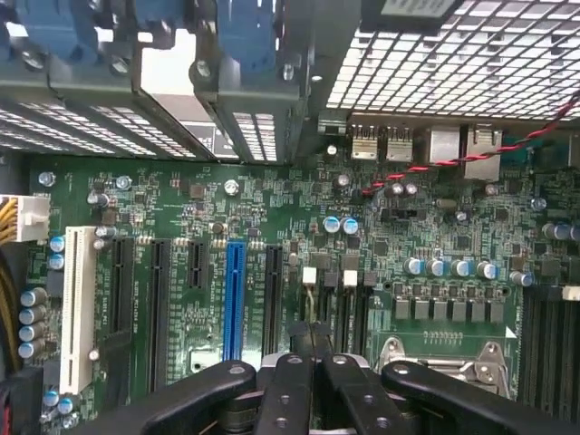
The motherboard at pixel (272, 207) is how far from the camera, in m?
0.196
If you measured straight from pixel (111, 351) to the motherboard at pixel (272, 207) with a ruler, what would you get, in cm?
10.7
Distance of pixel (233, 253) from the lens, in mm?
186
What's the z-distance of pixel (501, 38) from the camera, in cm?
8.9
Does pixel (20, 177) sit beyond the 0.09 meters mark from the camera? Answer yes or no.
Yes.
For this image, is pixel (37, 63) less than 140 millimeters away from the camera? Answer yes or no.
Yes.
